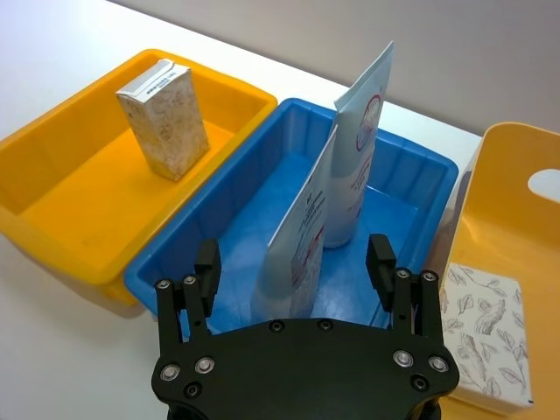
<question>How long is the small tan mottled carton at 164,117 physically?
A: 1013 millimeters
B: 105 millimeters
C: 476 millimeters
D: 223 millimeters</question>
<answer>B: 105 millimeters</answer>
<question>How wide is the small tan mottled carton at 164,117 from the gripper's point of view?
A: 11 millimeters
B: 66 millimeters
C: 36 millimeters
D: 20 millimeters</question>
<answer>B: 66 millimeters</answer>
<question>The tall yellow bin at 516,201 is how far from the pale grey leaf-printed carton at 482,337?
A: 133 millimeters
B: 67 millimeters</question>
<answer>A: 133 millimeters</answer>
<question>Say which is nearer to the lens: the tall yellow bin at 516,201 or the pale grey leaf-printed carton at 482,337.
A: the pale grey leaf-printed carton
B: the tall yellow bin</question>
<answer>A: the pale grey leaf-printed carton</answer>
